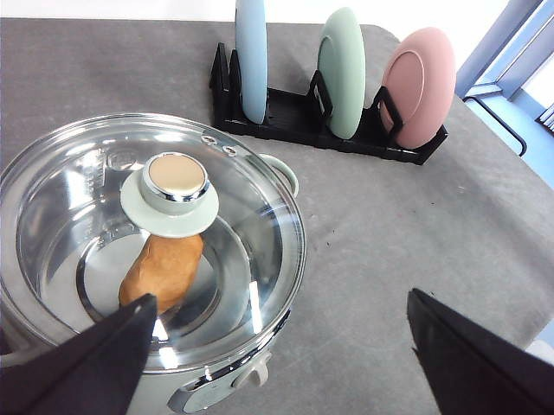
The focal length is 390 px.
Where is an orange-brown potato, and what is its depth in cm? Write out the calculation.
Position in the image: (164, 268)
Edge pixels: (139, 257), (188, 286)
Size in the image = √((188 − 139)² + (286 − 257)²) = 57 px
Real size ≈ 4.9 cm
Depth = focal length × real size / size in the image = 390 × 4.9 / 57 = 33.5 cm
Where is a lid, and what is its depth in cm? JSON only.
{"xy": [70, 241], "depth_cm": 37.1}
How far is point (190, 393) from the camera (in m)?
0.281
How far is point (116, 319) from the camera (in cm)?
10.5
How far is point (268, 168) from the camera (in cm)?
40.0
